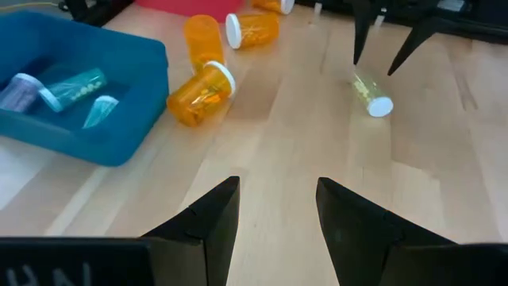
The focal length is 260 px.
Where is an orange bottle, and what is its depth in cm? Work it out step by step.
Pixel: (202, 31)
Endpoints: (188, 46), (219, 38)
Apparent size = sqrt((219 - 188)**2 + (46 - 38)**2) = 32 px
Real size ~ 3.7 cm
Depth = focal length * real size / apparent size = 260 * 3.7 / 32 = 30.1 cm
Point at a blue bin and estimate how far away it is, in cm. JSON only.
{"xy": [53, 47], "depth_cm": 30.4}
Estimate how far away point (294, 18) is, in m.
0.444
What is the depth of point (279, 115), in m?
0.304
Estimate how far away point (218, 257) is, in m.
0.073
